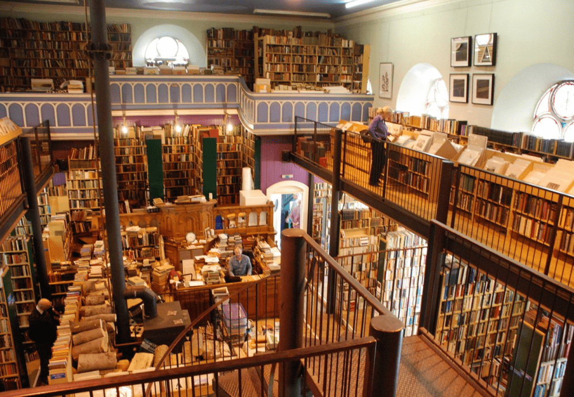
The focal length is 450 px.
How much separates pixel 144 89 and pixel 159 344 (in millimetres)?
7330

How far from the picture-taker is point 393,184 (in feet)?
25.2

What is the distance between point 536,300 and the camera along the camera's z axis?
4344mm

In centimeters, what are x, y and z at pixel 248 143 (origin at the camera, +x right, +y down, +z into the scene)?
(-108, -155, 1264)

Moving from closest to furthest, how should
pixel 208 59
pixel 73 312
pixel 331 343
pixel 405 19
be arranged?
pixel 331 343 → pixel 73 312 → pixel 405 19 → pixel 208 59

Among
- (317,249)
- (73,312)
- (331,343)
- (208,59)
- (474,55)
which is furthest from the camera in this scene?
(208,59)

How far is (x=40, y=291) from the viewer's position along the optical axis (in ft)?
28.0

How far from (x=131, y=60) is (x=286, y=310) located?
13.0 meters

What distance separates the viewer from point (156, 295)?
8.23 m

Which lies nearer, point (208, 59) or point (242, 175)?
point (242, 175)

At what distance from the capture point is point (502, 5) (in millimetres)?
8445

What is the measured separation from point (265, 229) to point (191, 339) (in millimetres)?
5345

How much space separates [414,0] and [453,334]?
7754 mm

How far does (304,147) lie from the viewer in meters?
11.1

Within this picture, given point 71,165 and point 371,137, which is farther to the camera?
point 71,165

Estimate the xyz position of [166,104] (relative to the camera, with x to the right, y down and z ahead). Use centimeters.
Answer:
(-321, -249, 1192)

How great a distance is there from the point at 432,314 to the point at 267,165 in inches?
319

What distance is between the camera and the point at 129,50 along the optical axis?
549 inches

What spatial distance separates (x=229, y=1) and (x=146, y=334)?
9272 mm

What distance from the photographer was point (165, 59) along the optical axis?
1482cm

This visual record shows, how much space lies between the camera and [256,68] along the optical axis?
48.0 feet

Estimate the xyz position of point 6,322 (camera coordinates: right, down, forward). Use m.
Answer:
(-4.44, 1.97, 7.10)

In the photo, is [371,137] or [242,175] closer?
[371,137]
